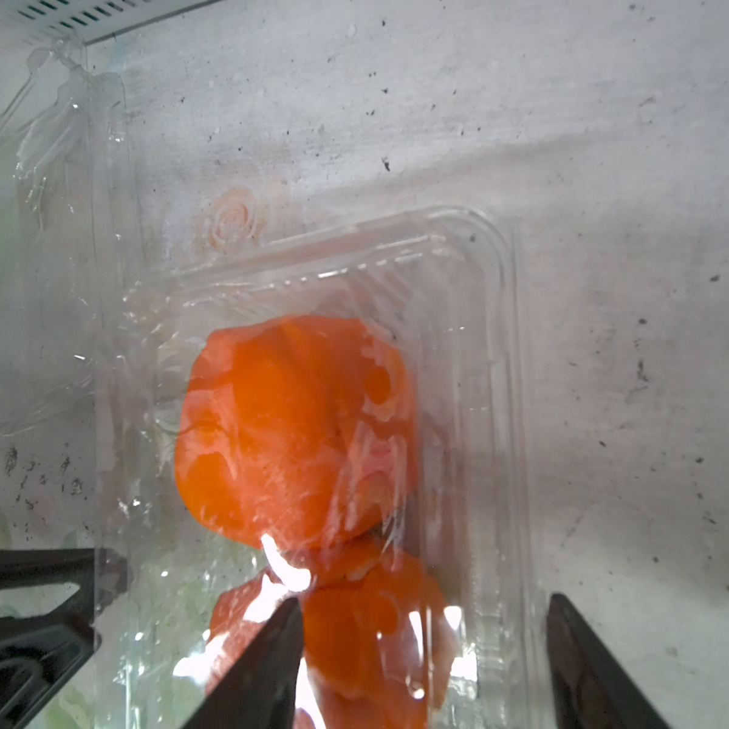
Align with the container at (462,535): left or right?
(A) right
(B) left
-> (A) right
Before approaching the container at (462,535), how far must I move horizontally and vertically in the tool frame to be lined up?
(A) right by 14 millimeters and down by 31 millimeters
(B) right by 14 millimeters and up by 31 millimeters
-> (A) right by 14 millimeters and down by 31 millimeters
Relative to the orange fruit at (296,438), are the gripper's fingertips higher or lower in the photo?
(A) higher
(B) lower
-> (B) lower
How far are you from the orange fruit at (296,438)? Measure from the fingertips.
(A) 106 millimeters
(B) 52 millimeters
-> (B) 52 millimeters
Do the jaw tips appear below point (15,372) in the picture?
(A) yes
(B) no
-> (A) yes
